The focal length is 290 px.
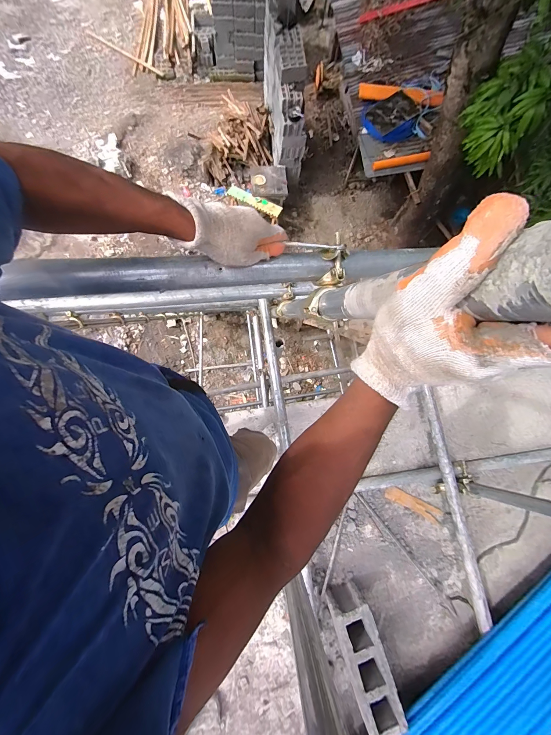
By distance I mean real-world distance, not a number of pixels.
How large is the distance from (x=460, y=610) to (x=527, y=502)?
0.53m

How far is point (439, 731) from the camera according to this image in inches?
37.12

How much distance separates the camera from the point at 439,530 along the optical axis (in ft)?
3.94

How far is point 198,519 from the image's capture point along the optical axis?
275mm

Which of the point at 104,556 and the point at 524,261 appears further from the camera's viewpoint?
the point at 104,556

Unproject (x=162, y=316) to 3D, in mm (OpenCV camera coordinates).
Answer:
(-1033, -467, 2671)

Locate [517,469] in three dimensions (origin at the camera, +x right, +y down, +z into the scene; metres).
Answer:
(1.033, 0.434, 1.246)

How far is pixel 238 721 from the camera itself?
1080 mm

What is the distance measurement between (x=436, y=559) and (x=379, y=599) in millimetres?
277

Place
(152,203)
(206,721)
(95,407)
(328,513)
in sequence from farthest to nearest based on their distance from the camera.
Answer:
1. (206,721)
2. (152,203)
3. (328,513)
4. (95,407)

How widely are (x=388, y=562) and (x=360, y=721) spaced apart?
53.8 cm

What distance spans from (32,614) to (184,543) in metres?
0.12

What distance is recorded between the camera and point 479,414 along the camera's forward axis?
52.40 inches

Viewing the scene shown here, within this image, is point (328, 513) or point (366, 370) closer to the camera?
point (366, 370)

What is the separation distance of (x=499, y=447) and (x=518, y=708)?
84.4cm

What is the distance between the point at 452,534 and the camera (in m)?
1.21

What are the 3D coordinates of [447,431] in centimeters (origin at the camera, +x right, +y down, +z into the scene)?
(77.3, 28.7, 130.5)

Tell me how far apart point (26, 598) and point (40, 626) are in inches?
0.60

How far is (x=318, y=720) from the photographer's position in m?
0.32

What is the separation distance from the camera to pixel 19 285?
34.3 cm

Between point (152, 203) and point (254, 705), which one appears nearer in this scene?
point (152, 203)

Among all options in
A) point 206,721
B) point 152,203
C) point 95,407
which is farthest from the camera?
point 206,721

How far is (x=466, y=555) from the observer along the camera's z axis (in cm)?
107.9
